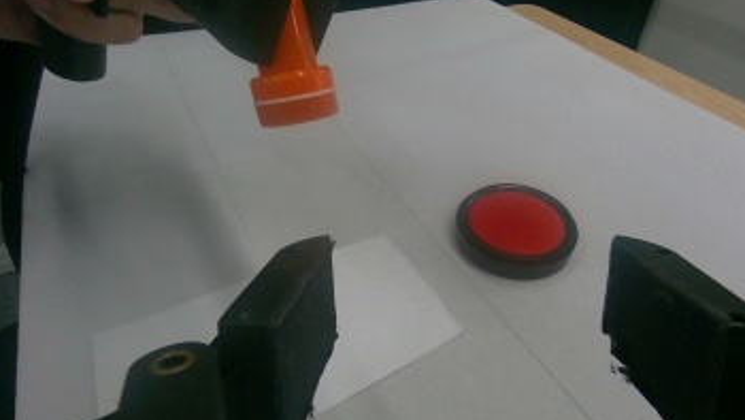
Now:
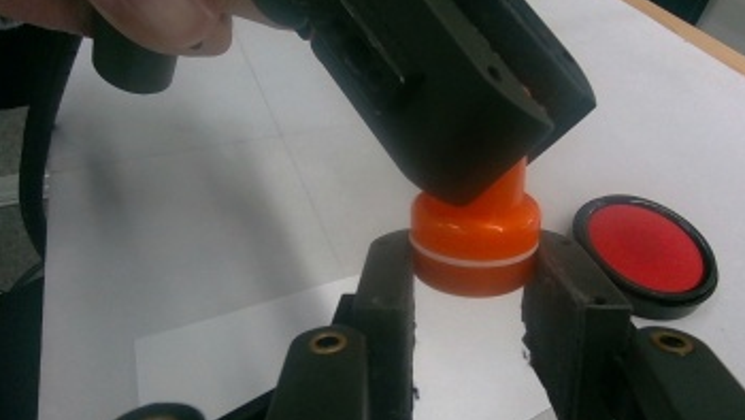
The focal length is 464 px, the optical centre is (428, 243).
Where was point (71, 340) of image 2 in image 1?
[38, 343]
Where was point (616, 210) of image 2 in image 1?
[492, 196]
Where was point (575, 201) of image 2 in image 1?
[460, 194]
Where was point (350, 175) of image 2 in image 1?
[273, 195]
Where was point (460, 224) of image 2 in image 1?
moved
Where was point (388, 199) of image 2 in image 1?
[304, 212]
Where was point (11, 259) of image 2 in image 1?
[7, 323]
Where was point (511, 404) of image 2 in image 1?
[396, 354]
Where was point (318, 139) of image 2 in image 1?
[247, 169]
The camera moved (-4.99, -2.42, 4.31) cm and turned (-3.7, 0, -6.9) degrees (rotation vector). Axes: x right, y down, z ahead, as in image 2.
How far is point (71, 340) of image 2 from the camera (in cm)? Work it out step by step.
In image 1: (38, 343)
Lens distortion: small
Without the rotation = (38, 343) rotated by (3.7, 0, 6.9) degrees = (34, 265)
Disparity in y = 265 - 340 = -75 px
Pixels from centre = 265 - 243 = 22 px
Depth = (focal length · move down - pixels from centre · move ahead) / disparity = (464 · (-2.42) - 22 · 4.31) / (-75) = (-1122.88 - 94.82) / (-75) = -1217.7 / (-75) = 16.2 cm
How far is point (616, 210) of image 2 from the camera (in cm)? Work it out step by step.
In image 1: (492, 196)
Lens distortion: small
Without the rotation = (492, 196) rotated by (3.7, 0, 6.9) degrees = (500, 174)
Disparity in x = 500 - 616 = -116 px
Pixels from centre = 500 - 428 = 72 px
Depth = (focal length · move right - pixels from centre · move ahead) / disparity = (464 · (-4.99) - 72 · 4.31) / (-116) = (-2315.36 - 310.32) / (-116) = -2625.68 / (-116) = 22.6 cm
